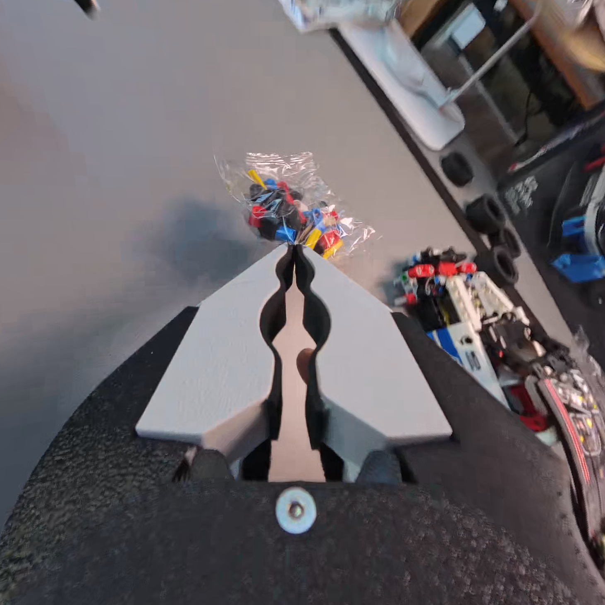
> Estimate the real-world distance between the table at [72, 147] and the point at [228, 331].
Straight line: 15.2 cm.
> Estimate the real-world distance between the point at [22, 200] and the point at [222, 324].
Straight line: 13.0 cm.
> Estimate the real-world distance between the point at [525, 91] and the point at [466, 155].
Straight line: 458.0 cm.
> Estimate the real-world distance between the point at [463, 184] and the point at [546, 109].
Straight line: 133.3 cm.
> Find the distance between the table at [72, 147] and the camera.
I'd say 16.4 cm.
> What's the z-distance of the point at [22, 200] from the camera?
Estimated at 14.6 cm.
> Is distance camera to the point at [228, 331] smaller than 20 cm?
yes
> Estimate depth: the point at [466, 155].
Approximately 44.9 cm.
